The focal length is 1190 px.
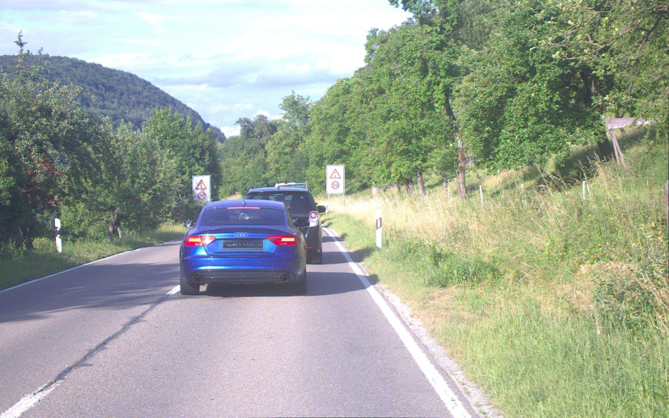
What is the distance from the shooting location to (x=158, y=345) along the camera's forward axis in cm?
1174

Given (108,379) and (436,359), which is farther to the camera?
(436,359)

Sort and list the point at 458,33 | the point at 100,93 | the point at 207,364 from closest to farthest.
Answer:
the point at 207,364 < the point at 100,93 < the point at 458,33

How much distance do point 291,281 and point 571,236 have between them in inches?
195

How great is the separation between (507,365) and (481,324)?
13.3 ft

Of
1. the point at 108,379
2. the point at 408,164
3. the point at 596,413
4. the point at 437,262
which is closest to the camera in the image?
the point at 596,413

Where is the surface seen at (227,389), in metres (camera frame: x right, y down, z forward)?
(-0.81, 1.41, 9.18)

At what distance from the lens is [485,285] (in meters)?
18.1

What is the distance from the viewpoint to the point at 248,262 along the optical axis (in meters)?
16.3

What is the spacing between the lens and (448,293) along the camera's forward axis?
16.1 meters

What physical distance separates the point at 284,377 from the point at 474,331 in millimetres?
2958

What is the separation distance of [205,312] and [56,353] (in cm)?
378

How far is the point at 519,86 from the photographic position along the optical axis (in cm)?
3754

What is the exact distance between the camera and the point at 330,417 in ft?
26.3

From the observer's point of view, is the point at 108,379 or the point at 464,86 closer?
the point at 108,379

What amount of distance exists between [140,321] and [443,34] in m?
30.5

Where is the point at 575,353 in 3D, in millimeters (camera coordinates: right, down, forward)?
(1908, 1157, 9366)

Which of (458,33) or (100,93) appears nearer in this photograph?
(100,93)

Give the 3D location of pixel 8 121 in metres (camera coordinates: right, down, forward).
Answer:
(-9.01, -2.31, 33.19)

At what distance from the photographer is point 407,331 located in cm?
1299

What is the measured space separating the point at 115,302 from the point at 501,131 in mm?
24098

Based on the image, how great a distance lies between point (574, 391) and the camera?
824 cm

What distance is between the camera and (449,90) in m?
41.7
